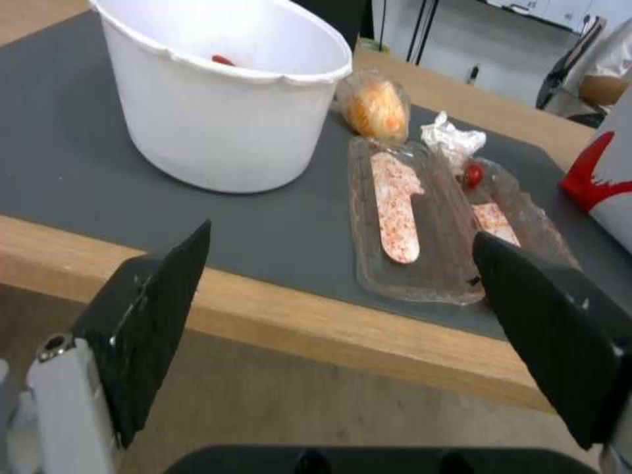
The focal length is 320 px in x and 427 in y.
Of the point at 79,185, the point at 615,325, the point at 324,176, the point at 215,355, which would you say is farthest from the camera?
the point at 215,355

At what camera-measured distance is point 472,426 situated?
3.674ft

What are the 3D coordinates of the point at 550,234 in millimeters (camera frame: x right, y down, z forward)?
(226, -3, 305)

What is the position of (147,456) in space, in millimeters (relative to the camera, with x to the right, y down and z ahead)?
(-453, 442, 855)

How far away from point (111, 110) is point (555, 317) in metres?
0.371

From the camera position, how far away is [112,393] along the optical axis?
0.069 meters

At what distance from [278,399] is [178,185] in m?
0.866

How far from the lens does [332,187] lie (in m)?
0.331

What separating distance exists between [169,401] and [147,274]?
39.98 inches

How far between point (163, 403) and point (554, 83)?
244.2 centimetres

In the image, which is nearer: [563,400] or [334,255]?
[563,400]

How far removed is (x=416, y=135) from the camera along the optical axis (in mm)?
476

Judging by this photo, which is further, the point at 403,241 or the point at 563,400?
the point at 403,241

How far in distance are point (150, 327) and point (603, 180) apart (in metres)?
0.555

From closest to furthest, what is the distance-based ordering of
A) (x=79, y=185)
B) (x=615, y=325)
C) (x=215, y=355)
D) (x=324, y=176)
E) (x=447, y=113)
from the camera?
(x=615, y=325) < (x=79, y=185) < (x=324, y=176) < (x=447, y=113) < (x=215, y=355)

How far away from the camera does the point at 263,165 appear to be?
0.877 feet

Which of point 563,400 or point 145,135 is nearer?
point 563,400

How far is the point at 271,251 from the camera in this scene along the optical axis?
25.3cm

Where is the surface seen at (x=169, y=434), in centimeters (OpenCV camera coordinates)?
(-41.4, 41.6, 90.0)

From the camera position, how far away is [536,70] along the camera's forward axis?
286.5 cm

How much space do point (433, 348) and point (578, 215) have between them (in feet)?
1.183

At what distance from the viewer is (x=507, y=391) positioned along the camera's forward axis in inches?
9.41

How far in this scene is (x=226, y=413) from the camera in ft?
3.178
